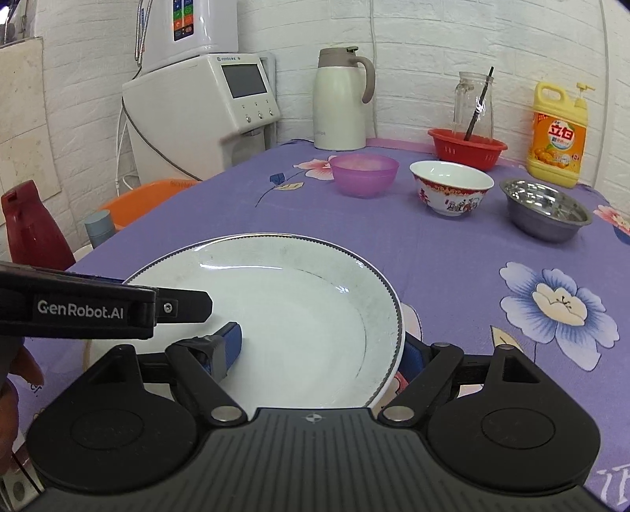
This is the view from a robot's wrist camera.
[INFO] farther from camera (the spot at pixel (171, 209) vs the spot at pixel (488, 34)): The spot at pixel (488, 34).
[INFO] measured depth of the spot at pixel (324, 8): 0.586 m.
[INFO] the spot at pixel (324, 8) distance from the spot at pixel (488, 34): 0.438 m.
